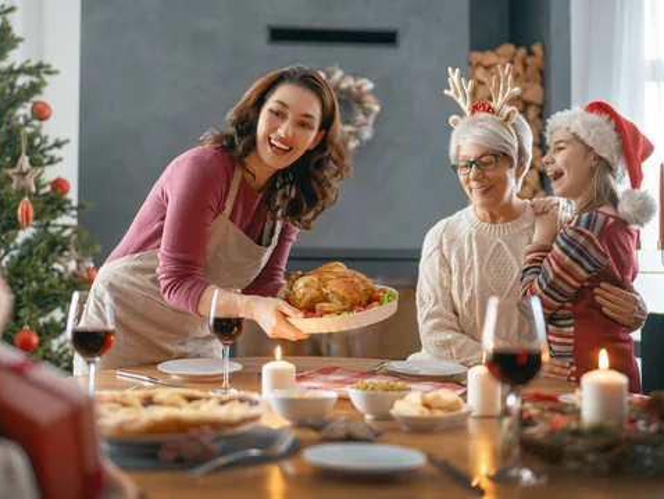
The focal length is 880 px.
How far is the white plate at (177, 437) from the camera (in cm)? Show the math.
Endpoints: (102, 442), (254, 427)
Actual size ~ 20.3 cm
Size in the image = sqrt((254 - 102)**2 + (442 - 427)**2) = 153 px
Depth = focal length * actual size / size in the image = 880 * 20.3 / 153 = 116.8 cm
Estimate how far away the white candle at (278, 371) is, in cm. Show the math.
Endpoints: (279, 345), (279, 390)
Actual size ~ 8.7 cm
Size in the image = 390 - 345 = 45 px
Depth = focal length * actual size / size in the image = 880 * 8.7 / 45 = 170.1 cm
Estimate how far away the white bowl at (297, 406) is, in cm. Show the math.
Endpoints: (265, 399), (337, 399)
Actual size ~ 11.6 cm
Size in the image = 337 - 265 = 72 px
Depth = focal length * actual size / size in the image = 880 * 11.6 / 72 = 141.8 cm
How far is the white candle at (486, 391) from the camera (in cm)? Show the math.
Endpoints: (484, 365), (484, 417)
Actual size ~ 9.3 cm
Size in the image = 417 - 365 = 52 px
Depth = focal length * actual size / size in the image = 880 * 9.3 / 52 = 157.4 cm
